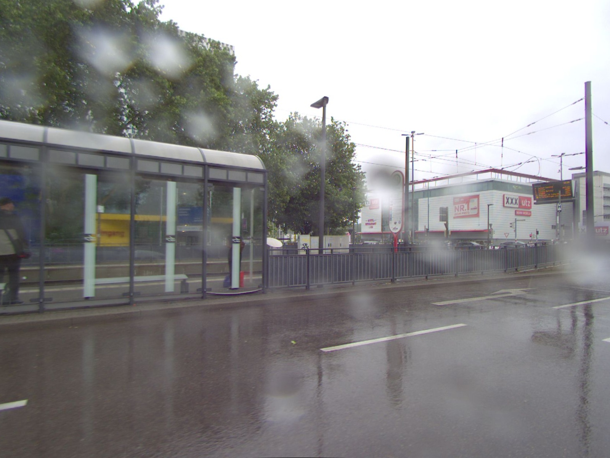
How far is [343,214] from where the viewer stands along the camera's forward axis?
46268mm

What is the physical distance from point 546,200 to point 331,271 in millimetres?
13874

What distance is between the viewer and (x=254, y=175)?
27.4ft

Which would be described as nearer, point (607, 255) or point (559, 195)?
point (559, 195)

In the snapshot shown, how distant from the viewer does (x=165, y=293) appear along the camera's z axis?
731 cm

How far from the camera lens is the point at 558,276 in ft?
43.8

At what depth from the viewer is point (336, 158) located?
1769 inches

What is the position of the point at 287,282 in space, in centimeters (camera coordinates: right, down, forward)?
(-41, 119, 869)

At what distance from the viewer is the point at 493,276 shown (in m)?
12.2

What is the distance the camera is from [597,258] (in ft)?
58.0

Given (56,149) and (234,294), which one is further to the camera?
(234,294)

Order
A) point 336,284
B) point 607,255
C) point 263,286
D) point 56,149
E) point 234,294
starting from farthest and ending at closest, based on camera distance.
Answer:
point 607,255 → point 336,284 → point 263,286 → point 234,294 → point 56,149

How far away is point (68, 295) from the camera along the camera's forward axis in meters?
6.68

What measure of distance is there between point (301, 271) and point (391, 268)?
3.03m

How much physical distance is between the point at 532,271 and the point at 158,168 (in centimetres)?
1292

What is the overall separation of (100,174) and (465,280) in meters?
10.2

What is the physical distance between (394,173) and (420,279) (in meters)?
3.02

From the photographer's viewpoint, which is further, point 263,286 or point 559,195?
point 559,195

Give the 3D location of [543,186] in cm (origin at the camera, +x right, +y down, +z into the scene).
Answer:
(1127, -195, 1786)

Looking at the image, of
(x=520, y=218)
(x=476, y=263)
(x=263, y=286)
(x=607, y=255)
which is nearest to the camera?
(x=263, y=286)

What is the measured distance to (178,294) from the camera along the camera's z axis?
7.44 meters

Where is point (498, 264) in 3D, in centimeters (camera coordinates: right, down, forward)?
(695, 122, 1351)

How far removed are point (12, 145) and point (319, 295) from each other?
245 inches
